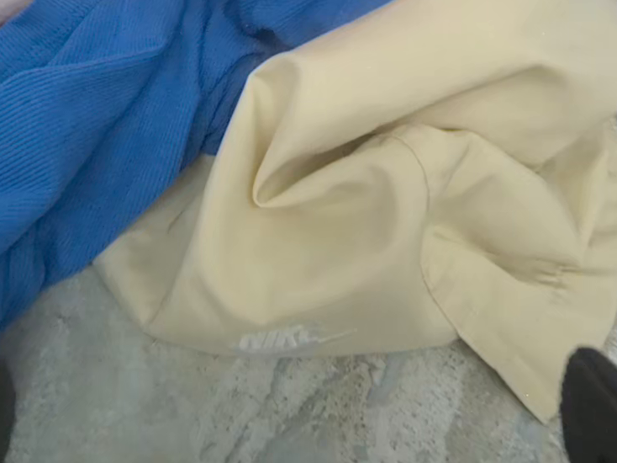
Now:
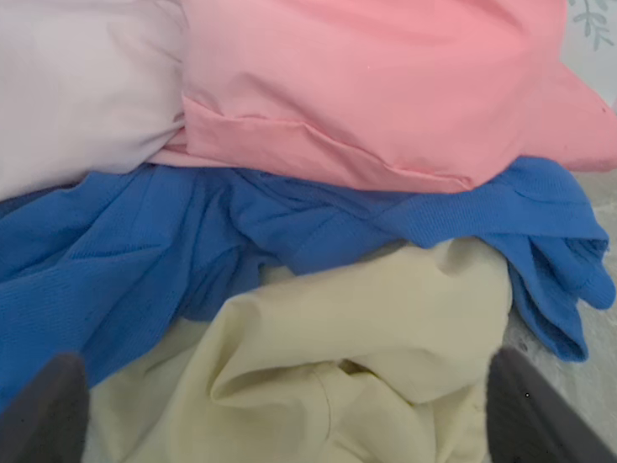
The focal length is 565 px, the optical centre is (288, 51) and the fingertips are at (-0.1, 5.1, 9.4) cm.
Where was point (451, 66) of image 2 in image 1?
out of view
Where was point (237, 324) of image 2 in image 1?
[271, 98]
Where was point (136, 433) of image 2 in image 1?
[165, 284]
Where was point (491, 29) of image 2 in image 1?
out of view
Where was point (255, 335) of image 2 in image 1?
[300, 102]
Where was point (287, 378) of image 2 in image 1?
[356, 152]
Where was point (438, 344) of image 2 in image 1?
[556, 58]
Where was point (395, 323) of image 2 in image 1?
[493, 38]
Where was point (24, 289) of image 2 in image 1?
out of view
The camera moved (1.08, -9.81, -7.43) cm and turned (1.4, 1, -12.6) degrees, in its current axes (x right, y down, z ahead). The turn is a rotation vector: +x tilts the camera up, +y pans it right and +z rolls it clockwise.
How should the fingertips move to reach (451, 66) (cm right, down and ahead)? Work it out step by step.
Same point in image 1: out of view, so can't triangulate
Depth by eye ≈ 24.1 cm
Right of the camera = (x − centre x) × depth / focal length = (451 − 288) × 24.1 / 565 = 7.0 cm
Down from the camera = (y − centre y) × depth / focal length = (66 − 51) × 24.1 / 565 = 0.6 cm
Offset = (right, down, depth) − fingertips = (7.0, 0.6, 24.1) − (-0.1, 5.1, 9.4) = (7.1, -4.5, 14.7) cm
Would closing now pinch that exact spot? no
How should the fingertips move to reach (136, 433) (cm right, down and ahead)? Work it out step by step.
Same point in image 1: (165, 284)
Lens distortion: small, but non-square pixels can throw off triangulation
Depth by eye ≈ 26.0 cm
Right of the camera ≈ -7.0 cm
Down from the camera ≈ 16.4 cm
Offset = (right, down, depth) − fingertips = (-7.0, 16.4, 26.0) − (-0.1, 5.1, 9.4) = (-6.9, 11.3, 16.6) cm
Would closing now pinch that exact spot? no
